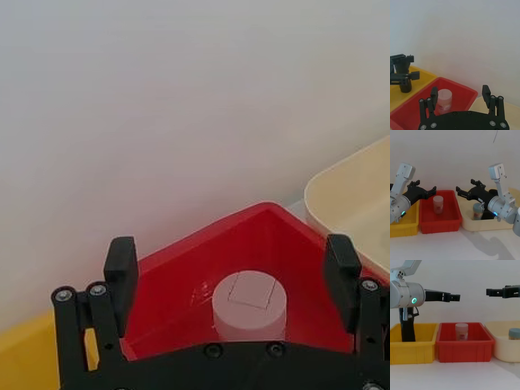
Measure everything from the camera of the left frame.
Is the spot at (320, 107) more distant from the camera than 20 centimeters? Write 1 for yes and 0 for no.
1
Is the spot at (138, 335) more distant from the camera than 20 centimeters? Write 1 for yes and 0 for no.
1
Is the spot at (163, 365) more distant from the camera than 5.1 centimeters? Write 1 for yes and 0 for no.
1
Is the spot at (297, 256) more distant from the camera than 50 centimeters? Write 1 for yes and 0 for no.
0
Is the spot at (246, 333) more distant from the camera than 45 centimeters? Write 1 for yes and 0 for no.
0
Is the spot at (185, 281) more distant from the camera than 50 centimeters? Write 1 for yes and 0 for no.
0
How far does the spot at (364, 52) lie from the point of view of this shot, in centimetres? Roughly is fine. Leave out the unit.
45
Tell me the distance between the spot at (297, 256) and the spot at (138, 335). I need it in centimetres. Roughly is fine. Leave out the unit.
15
